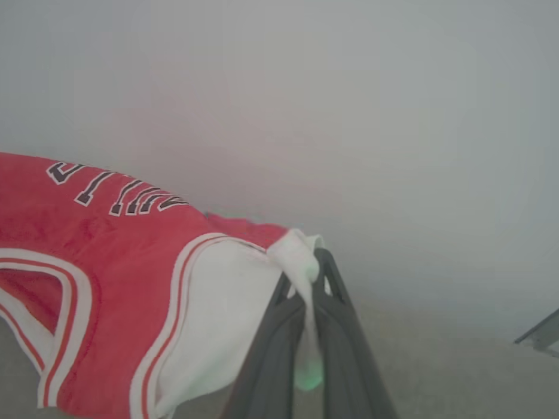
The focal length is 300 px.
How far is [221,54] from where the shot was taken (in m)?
0.292

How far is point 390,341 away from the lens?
0.840 ft

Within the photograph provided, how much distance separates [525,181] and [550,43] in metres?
0.134

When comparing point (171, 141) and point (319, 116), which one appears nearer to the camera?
point (319, 116)

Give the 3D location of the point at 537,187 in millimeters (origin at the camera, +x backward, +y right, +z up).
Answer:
(-283, 268, 23)

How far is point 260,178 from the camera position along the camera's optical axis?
380mm

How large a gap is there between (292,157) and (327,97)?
0.082 meters

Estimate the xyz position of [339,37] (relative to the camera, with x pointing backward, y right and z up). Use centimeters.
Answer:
(-25.2, 5.3, 14.9)

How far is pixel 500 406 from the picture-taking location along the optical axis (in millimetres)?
217

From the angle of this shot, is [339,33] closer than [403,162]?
Yes

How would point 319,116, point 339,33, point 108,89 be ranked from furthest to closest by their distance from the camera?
point 108,89 > point 319,116 > point 339,33

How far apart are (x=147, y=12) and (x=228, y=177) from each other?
7.52 inches

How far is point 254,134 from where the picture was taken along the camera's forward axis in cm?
34.1

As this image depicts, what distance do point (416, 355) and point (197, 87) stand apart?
1.107 feet

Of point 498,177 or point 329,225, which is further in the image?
point 329,225

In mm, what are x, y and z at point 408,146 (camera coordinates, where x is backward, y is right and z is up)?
(-297, 133, 65)

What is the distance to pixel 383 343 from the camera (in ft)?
0.833

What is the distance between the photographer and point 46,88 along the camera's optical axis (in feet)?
1.255

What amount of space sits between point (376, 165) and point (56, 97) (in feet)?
1.334

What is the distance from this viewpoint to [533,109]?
24.0 centimetres

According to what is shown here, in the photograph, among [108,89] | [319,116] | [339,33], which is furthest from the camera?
[108,89]

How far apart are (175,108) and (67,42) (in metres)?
0.132

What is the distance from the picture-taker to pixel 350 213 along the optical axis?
1.226 feet
